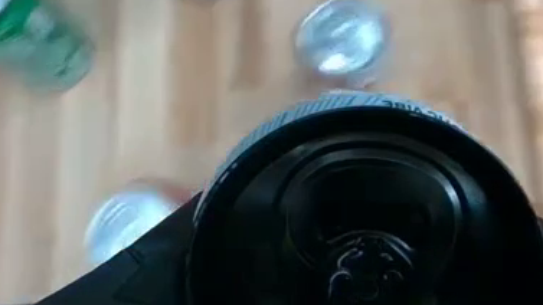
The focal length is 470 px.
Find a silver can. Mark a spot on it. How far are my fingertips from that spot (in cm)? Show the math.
Where the fingertips would meet: at (361, 215), depth ≈ 10.9 cm
Silver can: at (344, 32), depth ≈ 29.9 cm
Forward = object depth − fingertip depth = 29.9 − 10.9 = 19.0 cm
Right of the fingertips ≈ 0.8 cm
Down from the fingertips ≈ -8.4 cm
Distance = √(forward² + right² + down²) = √(19.0² + 0.8² + (-8.4)²) = 20.8 cm
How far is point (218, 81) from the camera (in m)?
0.414
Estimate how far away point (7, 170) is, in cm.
39.0
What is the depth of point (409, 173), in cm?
7.0
